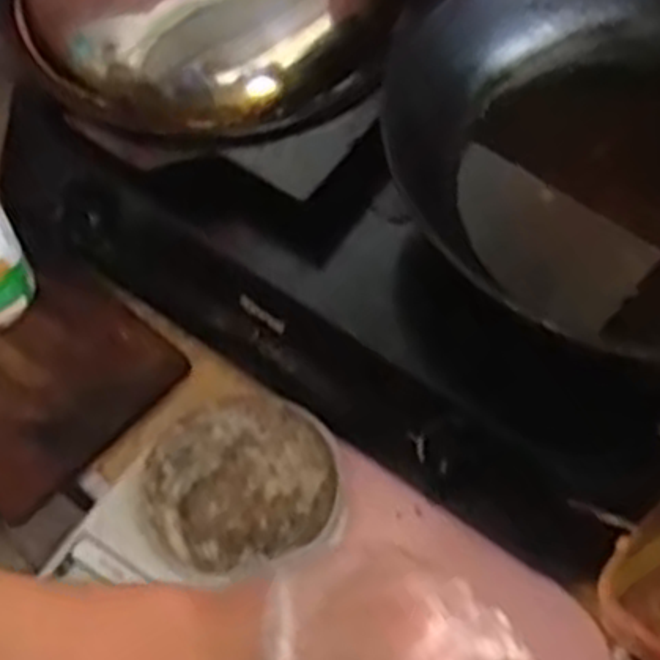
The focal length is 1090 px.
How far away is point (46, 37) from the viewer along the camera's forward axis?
33.09 inches

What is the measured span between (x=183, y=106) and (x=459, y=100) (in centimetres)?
20.1

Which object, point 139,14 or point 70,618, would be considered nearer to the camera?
point 70,618

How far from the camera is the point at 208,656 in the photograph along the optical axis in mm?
364

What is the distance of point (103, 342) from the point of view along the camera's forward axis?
2.766ft

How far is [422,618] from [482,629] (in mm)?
26

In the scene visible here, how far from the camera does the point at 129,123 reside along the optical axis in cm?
77.8

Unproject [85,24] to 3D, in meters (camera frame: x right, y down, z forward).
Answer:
(-0.186, -0.233, 0.839)

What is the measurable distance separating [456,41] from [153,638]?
49.8 cm

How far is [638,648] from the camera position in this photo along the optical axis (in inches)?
28.12

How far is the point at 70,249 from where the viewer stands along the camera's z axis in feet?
2.796

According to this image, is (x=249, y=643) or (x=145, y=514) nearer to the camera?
(x=249, y=643)

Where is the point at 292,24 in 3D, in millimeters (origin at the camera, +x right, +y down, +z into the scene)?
(-28, -228, 814)

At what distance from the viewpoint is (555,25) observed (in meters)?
0.768

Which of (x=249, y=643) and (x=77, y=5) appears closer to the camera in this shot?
(x=249, y=643)

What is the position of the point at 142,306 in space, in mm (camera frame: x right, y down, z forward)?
(-146, -18, 857)

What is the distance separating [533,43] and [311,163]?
0.172m

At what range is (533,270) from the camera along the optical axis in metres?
0.733

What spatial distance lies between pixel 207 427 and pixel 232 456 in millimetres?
29

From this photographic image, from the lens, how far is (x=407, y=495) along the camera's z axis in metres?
0.781

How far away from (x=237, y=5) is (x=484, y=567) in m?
0.444
